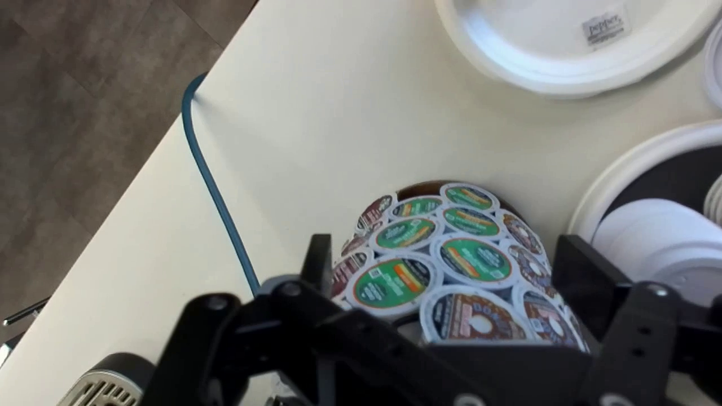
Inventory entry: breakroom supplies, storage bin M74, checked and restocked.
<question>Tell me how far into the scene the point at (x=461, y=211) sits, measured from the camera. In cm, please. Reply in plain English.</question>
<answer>The depth of the point at (x=461, y=211) is 29.5 cm.</answer>
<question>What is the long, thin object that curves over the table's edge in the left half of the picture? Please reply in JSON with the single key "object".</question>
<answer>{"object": "blue cable"}</answer>
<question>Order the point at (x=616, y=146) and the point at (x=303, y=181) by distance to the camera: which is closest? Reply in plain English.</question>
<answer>Of the point at (x=616, y=146) and the point at (x=303, y=181), the shallower in depth is the point at (x=616, y=146).</answer>
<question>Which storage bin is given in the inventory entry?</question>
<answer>Bin M74</answer>
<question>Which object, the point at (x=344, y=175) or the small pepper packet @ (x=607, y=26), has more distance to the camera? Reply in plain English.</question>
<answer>From the camera's viewpoint, the farther of the point at (x=344, y=175) and the small pepper packet @ (x=607, y=26) is the point at (x=344, y=175).</answer>
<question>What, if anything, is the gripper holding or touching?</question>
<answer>The gripper's jaws are on either side of a pile of single-serve coffee pods, but it is not clear whether they are touching it.</answer>
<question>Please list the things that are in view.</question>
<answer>Coffee pods, white plates, pepper packet, white lids, blue cable, white table, gripper</answer>
